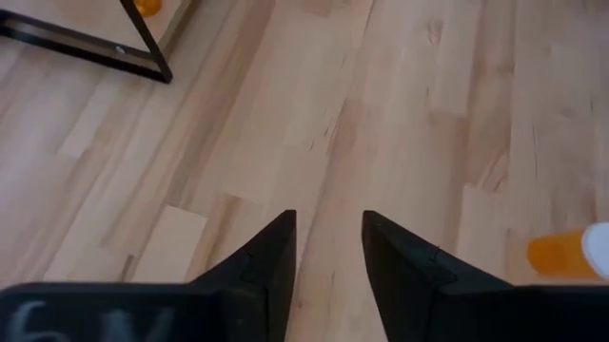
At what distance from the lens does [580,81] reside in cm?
36.8

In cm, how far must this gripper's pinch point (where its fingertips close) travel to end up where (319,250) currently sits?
18.0

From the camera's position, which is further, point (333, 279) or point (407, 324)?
point (333, 279)

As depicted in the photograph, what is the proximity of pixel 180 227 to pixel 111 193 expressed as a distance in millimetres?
73

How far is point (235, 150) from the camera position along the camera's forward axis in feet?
1.008

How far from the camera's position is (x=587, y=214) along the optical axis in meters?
0.312

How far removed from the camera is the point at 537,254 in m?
0.286

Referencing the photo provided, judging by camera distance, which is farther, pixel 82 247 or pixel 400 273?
pixel 82 247

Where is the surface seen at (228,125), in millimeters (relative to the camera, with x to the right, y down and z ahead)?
(-79, -50, 315)

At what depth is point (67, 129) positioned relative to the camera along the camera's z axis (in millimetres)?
301

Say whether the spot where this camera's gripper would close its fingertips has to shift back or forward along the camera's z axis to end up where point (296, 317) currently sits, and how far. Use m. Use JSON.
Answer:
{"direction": "forward", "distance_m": 0.152}

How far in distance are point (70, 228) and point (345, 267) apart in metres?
0.248

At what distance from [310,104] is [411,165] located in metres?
0.123

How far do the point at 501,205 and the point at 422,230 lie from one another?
0.090 m

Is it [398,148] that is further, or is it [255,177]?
[398,148]

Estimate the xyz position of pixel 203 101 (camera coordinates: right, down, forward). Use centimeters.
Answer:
(-10.9, -7.7, 32.3)

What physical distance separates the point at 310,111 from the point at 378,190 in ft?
0.356

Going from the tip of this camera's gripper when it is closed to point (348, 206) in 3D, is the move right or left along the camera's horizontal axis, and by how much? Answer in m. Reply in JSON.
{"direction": "right", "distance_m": 0.030}

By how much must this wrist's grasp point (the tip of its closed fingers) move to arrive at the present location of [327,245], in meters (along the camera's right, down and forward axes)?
(0.009, 0.047, 0.174)

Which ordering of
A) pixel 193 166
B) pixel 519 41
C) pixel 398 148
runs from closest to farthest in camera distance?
1. pixel 193 166
2. pixel 398 148
3. pixel 519 41

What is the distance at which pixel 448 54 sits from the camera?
0.367m

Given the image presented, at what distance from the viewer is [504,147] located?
331mm

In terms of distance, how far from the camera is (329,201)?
0.297 meters

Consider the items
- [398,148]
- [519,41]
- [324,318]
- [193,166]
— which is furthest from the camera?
[519,41]

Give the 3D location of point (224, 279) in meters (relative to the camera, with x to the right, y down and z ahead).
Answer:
(-0.016, 0.021, 0.061)

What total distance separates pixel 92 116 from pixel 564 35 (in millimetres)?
564

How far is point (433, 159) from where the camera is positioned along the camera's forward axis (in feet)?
1.050
